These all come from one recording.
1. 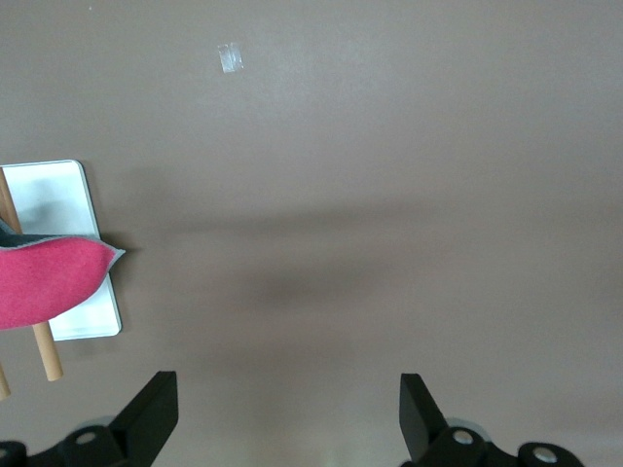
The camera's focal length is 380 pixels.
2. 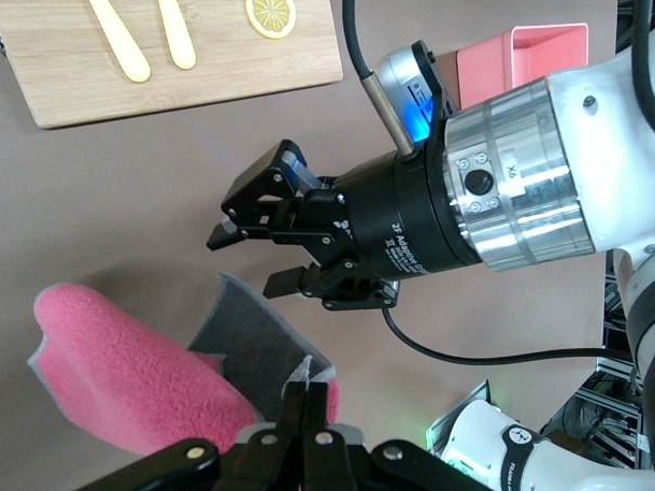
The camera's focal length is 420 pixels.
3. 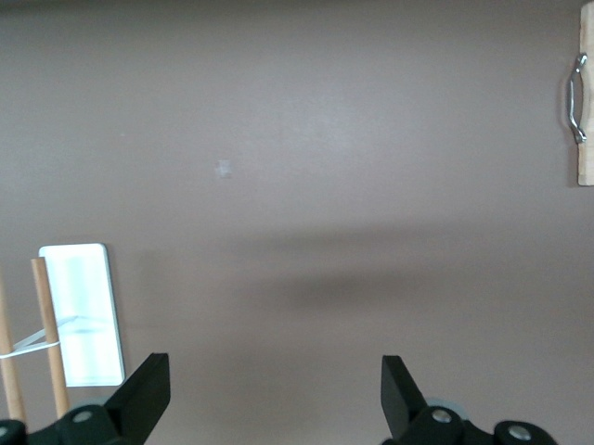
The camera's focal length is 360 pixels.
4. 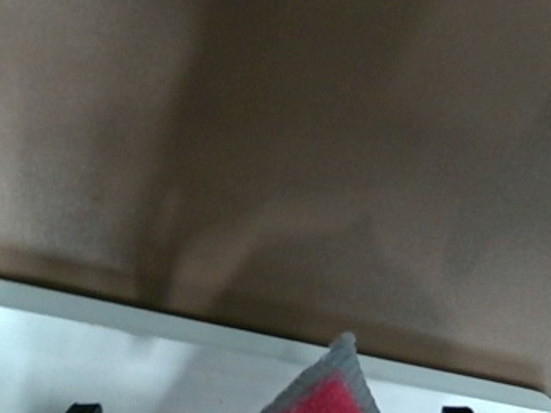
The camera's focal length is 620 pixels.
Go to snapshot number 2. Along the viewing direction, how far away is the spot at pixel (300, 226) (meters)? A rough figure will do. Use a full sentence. The spot at pixel (300, 226) has a depth from the camera of 0.28 metres.
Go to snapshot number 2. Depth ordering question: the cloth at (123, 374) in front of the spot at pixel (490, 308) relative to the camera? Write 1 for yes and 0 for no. 1
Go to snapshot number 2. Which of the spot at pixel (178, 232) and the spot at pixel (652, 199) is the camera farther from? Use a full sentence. Between the spot at pixel (178, 232) and the spot at pixel (652, 199), the one lying at greater depth is the spot at pixel (178, 232).
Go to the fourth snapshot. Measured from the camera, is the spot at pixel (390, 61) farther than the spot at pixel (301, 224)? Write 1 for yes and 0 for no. 0
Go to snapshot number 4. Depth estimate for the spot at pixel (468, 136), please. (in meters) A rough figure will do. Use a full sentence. Relative to the camera, the spot at pixel (468, 136) sits at a depth of 0.15 metres.
